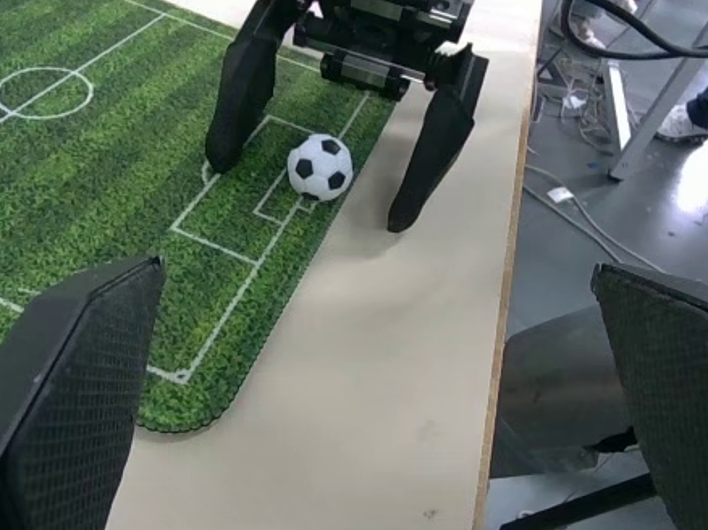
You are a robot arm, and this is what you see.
[request] Does the ball fit in 0.9 cm of space side to side?
[reply] no
